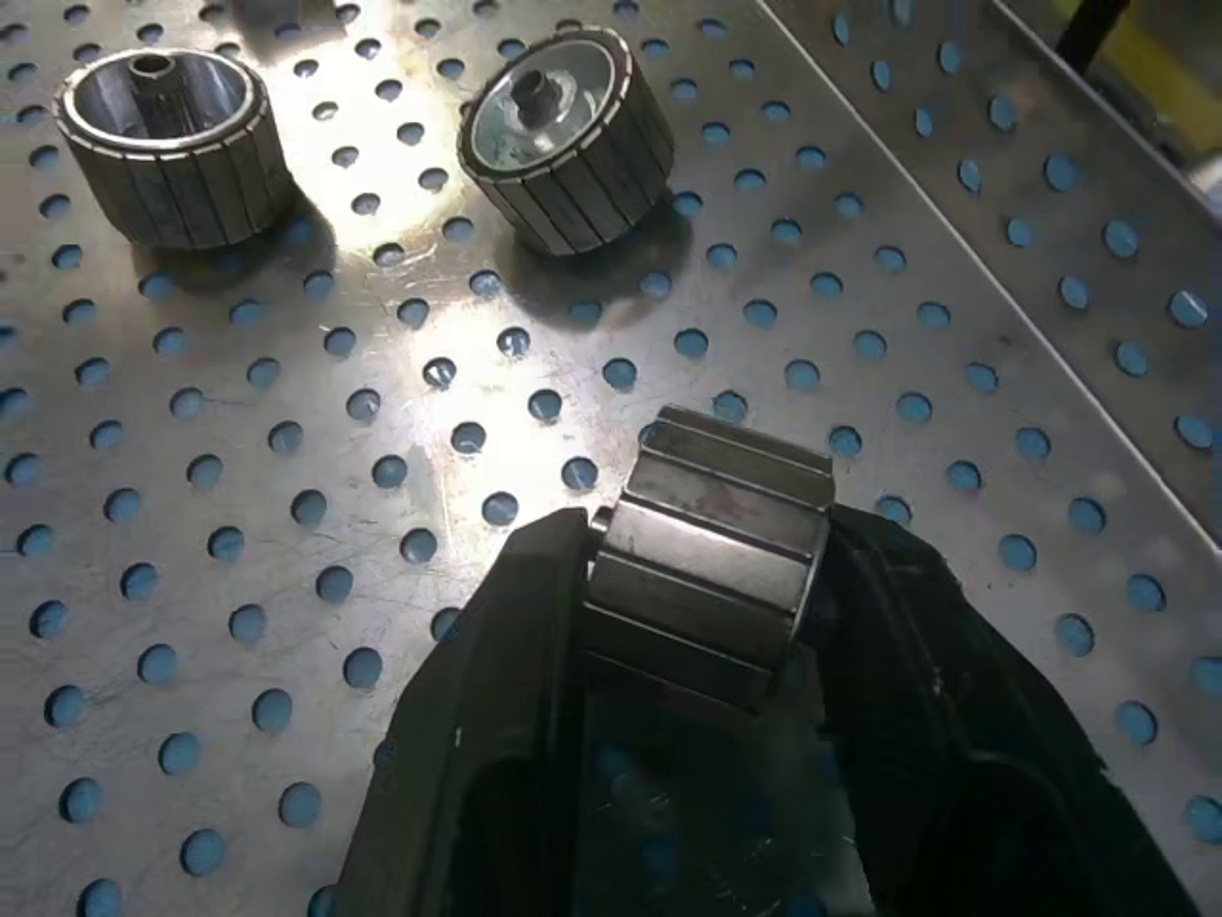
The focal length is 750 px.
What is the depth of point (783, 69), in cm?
16.0
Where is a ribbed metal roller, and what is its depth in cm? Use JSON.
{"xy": [566, 142], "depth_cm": 12.4}
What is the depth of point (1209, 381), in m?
0.119
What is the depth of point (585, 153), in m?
0.123
